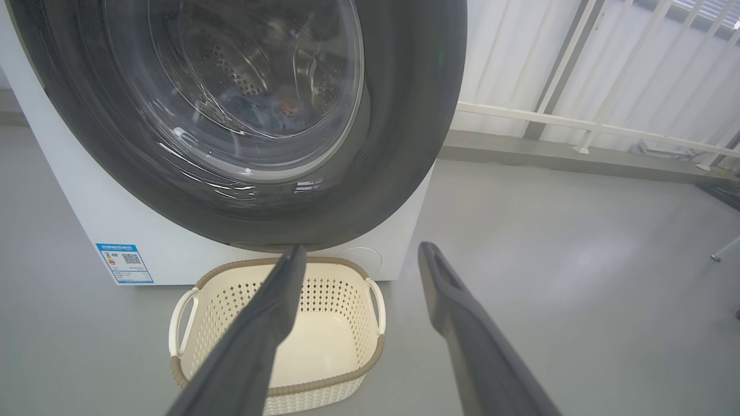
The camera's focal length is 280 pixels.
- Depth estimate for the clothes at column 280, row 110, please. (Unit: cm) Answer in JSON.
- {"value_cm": 42.0}
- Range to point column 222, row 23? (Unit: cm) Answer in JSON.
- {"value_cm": 35.5}
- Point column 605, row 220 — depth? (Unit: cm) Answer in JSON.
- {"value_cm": 106.7}
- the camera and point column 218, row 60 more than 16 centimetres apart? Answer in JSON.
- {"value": true}
